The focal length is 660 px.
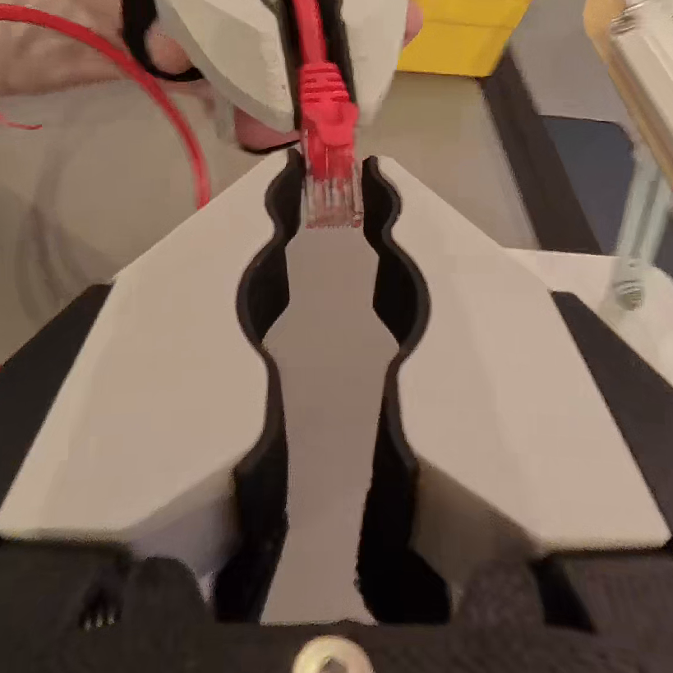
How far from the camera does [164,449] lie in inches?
2.93

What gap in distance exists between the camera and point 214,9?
14.2cm

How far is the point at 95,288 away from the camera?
9.4 cm

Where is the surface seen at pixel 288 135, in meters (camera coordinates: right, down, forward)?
(-0.019, -0.080, 0.246)

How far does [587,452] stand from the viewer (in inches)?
2.97

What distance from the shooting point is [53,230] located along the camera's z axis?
1.218ft

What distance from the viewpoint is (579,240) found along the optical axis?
0.448 meters

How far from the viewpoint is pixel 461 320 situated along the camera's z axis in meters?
0.090

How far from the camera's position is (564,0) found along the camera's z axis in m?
0.639

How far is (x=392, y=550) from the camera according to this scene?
0.316 m

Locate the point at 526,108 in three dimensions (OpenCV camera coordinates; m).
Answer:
(0.156, -0.192, 0.521)
